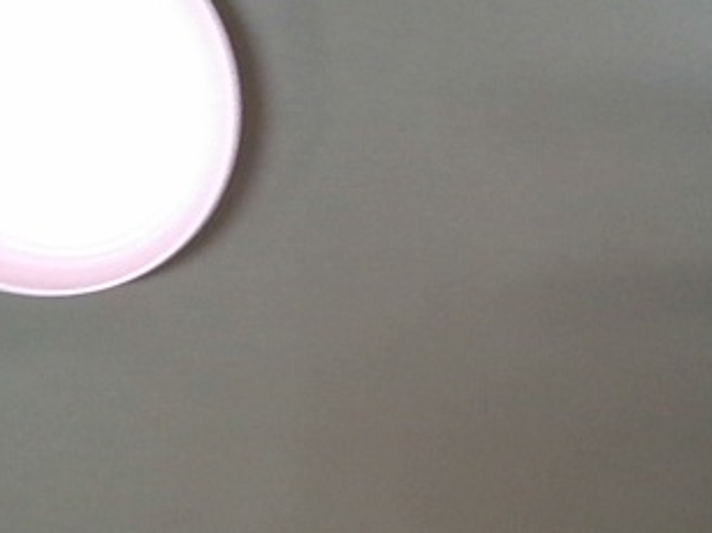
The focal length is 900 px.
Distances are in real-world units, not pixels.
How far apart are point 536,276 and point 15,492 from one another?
12.86 inches

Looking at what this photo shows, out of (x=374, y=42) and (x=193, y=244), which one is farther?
(x=193, y=244)

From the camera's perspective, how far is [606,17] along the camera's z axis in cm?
46.1

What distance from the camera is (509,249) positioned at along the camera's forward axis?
0.49m

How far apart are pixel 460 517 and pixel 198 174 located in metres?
0.25

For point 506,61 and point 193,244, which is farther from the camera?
point 193,244

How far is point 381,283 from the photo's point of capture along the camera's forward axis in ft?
1.65

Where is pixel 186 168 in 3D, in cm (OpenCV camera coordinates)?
(-8.5, -5.0, 47.9)

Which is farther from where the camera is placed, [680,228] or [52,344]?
[52,344]

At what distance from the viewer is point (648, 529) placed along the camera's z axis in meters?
0.54

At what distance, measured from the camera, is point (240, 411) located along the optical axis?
526mm

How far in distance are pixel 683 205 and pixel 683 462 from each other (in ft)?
0.52

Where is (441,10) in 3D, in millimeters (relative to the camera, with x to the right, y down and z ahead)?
(45, -131, 465)

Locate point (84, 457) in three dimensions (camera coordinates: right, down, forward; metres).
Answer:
(-0.154, 0.111, 0.537)

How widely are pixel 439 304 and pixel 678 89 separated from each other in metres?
0.17

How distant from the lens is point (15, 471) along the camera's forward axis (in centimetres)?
54.1

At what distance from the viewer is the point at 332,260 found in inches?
19.72

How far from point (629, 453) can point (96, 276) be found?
318 millimetres

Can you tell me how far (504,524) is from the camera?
21.15 inches

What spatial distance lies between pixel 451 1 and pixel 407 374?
20.5cm

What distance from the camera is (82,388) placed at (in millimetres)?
526
